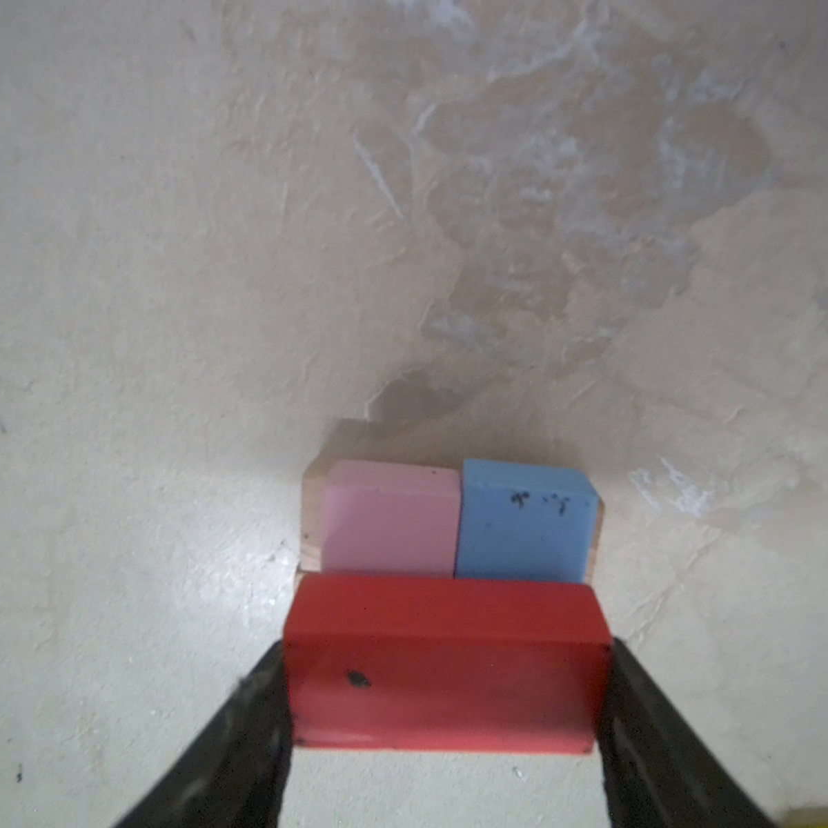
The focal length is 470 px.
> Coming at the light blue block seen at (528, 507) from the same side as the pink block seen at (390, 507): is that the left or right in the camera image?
Left
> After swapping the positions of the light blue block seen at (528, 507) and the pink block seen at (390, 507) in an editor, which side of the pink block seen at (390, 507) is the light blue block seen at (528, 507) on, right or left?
Left
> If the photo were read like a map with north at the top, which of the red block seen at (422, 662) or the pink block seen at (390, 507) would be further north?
The pink block
